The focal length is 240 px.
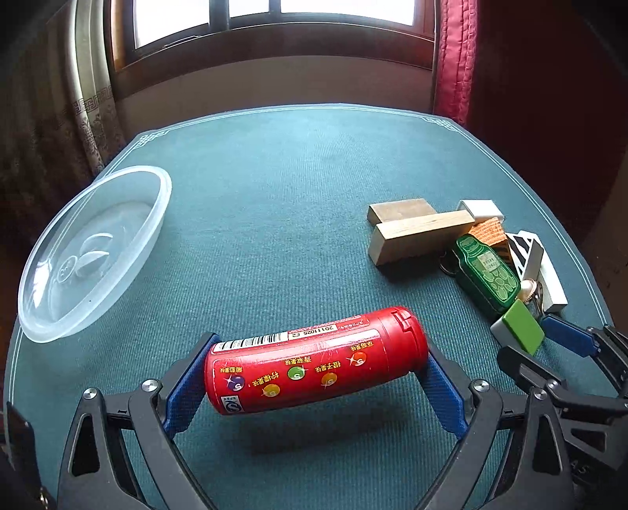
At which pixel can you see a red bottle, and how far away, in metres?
(314, 369), 0.081 metres

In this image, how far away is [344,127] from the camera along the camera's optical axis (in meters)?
0.341

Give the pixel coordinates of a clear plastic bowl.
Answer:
(94,251)

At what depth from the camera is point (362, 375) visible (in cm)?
8.3

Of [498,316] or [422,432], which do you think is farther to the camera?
[498,316]

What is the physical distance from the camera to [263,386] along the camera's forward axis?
7.8 centimetres

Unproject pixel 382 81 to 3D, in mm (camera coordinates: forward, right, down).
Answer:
(551, 208, -559)

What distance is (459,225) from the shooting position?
6.22 inches

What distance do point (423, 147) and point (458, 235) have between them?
0.220 metres

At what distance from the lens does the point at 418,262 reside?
0.562 feet

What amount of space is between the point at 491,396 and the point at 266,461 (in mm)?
107

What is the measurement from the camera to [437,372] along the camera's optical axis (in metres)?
0.078

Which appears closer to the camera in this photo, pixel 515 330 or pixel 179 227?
pixel 515 330

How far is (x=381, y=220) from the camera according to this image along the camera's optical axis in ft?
0.588

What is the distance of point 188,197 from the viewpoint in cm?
22.2

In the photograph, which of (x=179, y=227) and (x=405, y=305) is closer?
(x=405, y=305)

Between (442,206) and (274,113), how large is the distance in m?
0.359

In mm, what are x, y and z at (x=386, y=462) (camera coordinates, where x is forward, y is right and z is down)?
(90, 38, 102)

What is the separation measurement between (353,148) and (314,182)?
4.05 inches

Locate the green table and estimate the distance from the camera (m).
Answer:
(298,165), 0.256 m
